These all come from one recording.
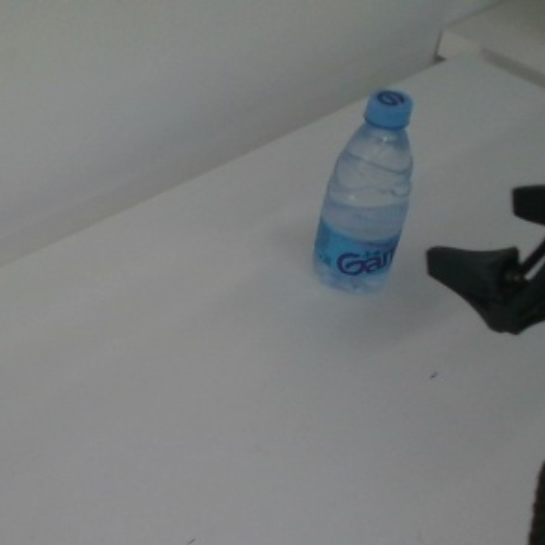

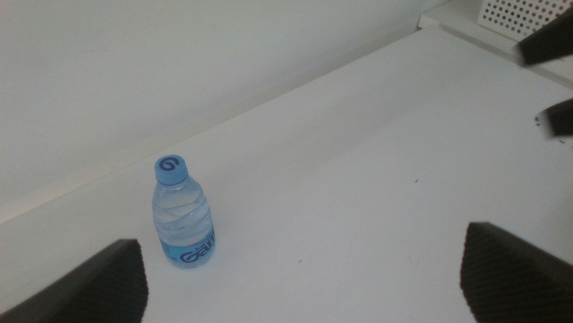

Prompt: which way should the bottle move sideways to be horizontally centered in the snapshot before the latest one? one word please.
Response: Left

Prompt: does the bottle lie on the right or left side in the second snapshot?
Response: Left

